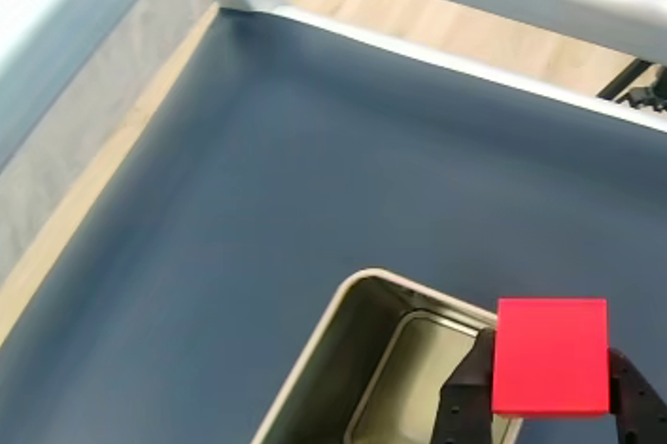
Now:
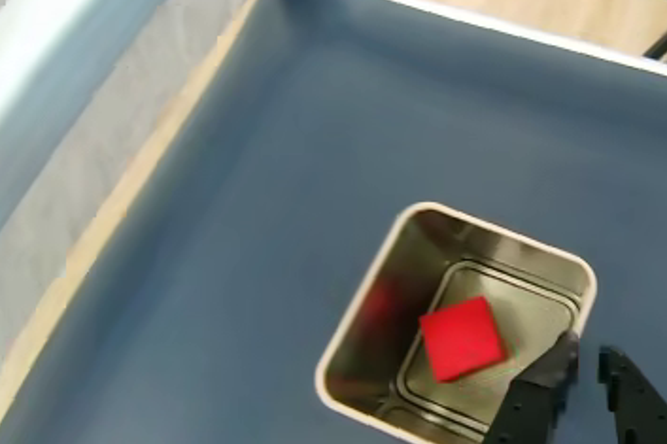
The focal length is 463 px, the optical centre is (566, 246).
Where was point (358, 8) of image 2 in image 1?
[312, 44]
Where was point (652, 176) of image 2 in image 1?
[616, 223]
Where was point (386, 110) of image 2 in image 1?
[344, 151]
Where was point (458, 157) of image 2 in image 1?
[418, 202]
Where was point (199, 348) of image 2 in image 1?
[135, 407]
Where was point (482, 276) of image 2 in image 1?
[440, 329]
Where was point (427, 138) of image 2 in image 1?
[387, 182]
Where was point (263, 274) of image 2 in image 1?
[207, 327]
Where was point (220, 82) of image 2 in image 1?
[166, 118]
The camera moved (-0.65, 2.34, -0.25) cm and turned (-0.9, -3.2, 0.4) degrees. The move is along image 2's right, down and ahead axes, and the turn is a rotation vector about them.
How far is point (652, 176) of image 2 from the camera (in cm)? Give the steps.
In image 1: (616, 223)
Lens distortion: small
Corrected for the turn = (616, 223) rotated by (0.9, 3.2, -0.4) degrees = (642, 215)
Disparity in y = 215 - 176 = 39 px
Pixels from centre = 215 - 246 = -31 px
Depth = (focal length * move down - pixels from centre * move ahead) / disparity = (463 * 2.34 - (-31) * (-0.25)) / 39 = (1083.42 - 7.75) / 39 = 1075.67 / 39 = 27.6 cm
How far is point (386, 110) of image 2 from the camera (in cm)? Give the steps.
In image 1: (344, 151)
Lens distortion: small
Corrected for the turn = (344, 151) rotated by (0.9, 3.2, -0.4) degrees = (374, 147)
Disparity in y = 147 - 110 = 37 px
Pixels from centre = 147 - 246 = -99 px
Depth = (focal length * move down - pixels from centre * move ahead) / disparity = (463 * 2.34 - (-99) * (-0.25)) / 37 = (1083.42 - 24.75) / 37 = 1058.67 / 37 = 28.6 cm
